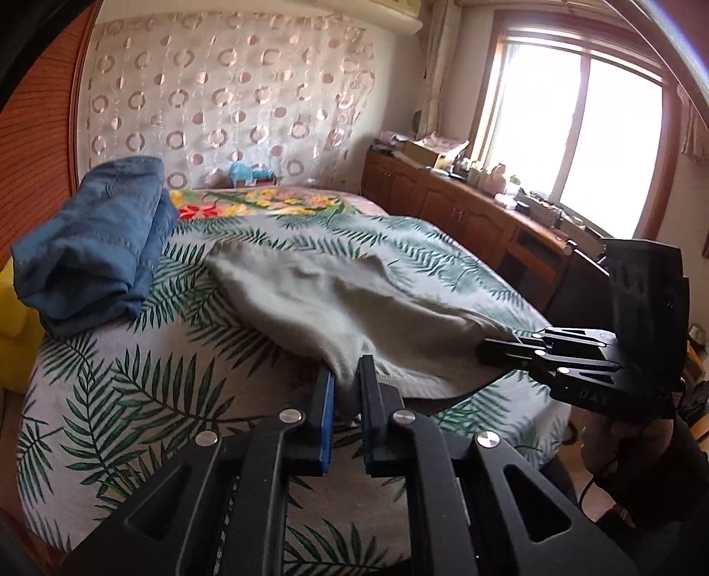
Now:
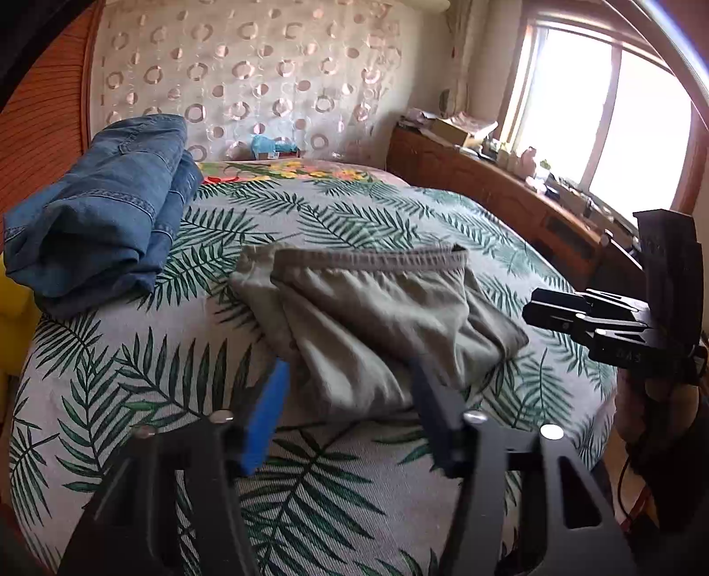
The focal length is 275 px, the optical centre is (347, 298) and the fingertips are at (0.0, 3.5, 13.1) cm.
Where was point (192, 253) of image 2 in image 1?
[170, 284]
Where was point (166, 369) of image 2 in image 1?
[150, 376]
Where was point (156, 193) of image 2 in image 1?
[139, 235]
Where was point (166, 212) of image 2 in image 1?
[148, 250]
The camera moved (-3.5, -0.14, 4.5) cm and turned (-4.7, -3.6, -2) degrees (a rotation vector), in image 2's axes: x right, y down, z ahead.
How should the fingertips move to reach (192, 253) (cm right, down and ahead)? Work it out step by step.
Same point in image 1: (170, 284)
Lens distortion: too large to triangulate
Estimated depth ≈ 22.0 cm
Right of the camera ≈ -14.2 cm
Down from the camera ≈ -4.1 cm
From the fingertips = (right, down, depth) − fingertips = (-14.2, -4.1, 22.0) − (0.0, 3.5, 13.1) = (-14.2, -7.6, 8.9) cm
If I closed now, would that point be between the fingertips? no
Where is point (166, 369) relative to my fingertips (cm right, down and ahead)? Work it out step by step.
Same point in image 1: (150, 376)
Lens distortion: too large to triangulate
Estimated depth ≈ 13.7 cm
Right of the camera ≈ -11.0 cm
Down from the camera ≈ 4.4 cm
From the fingertips = (right, down, depth) − fingertips = (-11.0, 4.4, 13.7) − (0.0, 3.5, 13.1) = (-11.0, 0.9, 0.6) cm
If I closed now, would that point be between the fingertips? no
